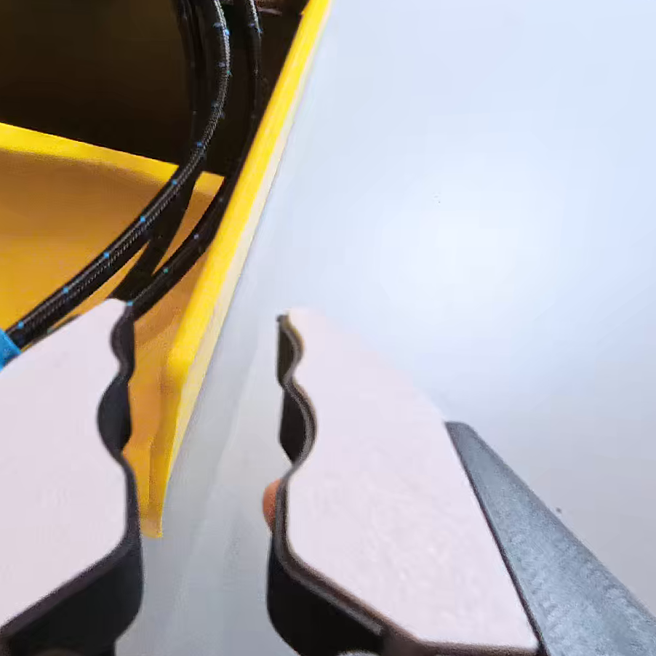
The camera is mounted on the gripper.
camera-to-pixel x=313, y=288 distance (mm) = 238
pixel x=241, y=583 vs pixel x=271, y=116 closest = pixel x=271, y=116
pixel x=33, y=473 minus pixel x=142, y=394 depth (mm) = -115
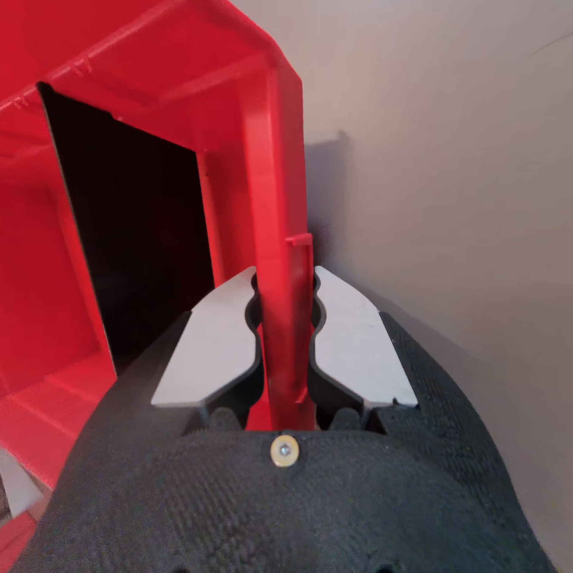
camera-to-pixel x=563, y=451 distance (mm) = 116
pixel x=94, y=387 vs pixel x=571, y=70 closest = pixel x=571, y=70
